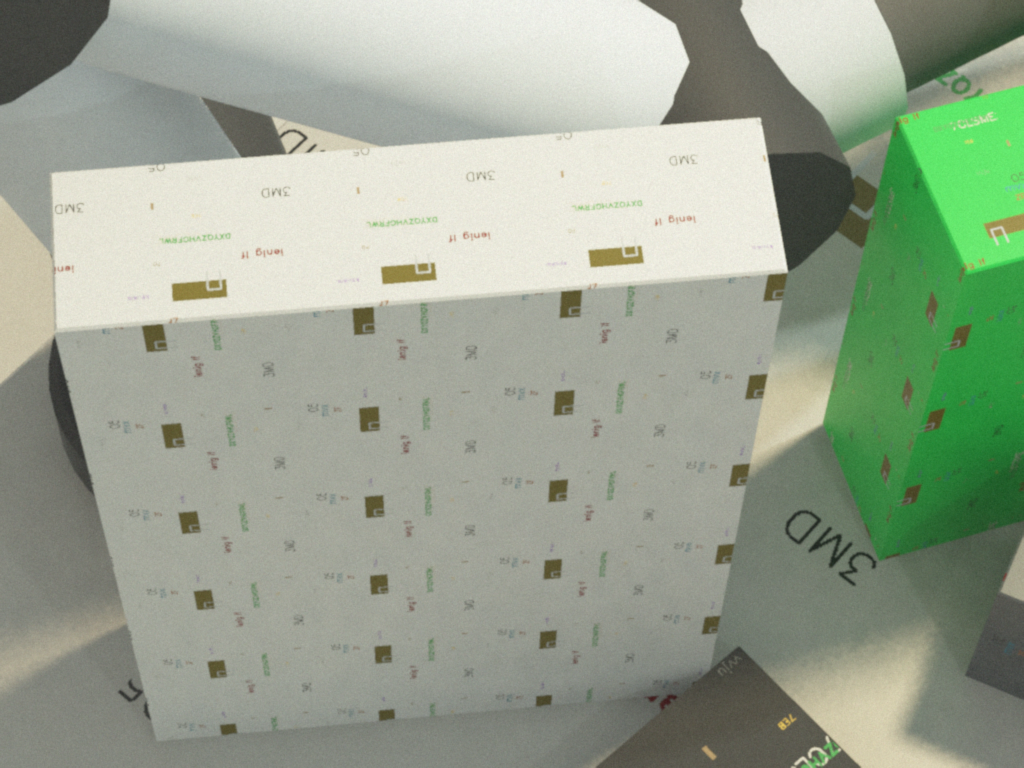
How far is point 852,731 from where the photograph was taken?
1005mm

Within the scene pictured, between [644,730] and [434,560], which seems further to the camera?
[644,730]

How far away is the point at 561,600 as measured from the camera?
92.9 cm

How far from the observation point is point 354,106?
84.0 centimetres

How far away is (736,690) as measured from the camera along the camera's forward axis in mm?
989

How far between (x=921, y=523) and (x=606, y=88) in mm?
228

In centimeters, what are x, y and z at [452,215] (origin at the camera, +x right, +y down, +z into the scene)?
(-1.6, -4.5, 76.5)

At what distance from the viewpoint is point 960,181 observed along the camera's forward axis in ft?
2.871

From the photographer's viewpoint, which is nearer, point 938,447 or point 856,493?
point 938,447

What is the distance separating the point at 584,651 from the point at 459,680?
4.6 centimetres

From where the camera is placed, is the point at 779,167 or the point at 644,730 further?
the point at 644,730

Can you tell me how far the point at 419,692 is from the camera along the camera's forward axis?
0.985m

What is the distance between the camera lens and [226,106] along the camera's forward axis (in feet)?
3.169

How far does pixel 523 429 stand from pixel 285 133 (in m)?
0.336

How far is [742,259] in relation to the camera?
2.492 ft

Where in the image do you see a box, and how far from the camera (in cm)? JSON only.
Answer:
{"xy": [420, 416], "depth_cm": 80.8}

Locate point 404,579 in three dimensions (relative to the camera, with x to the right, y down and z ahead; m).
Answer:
(-0.034, 0.062, 0.902)

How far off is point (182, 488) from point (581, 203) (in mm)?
154
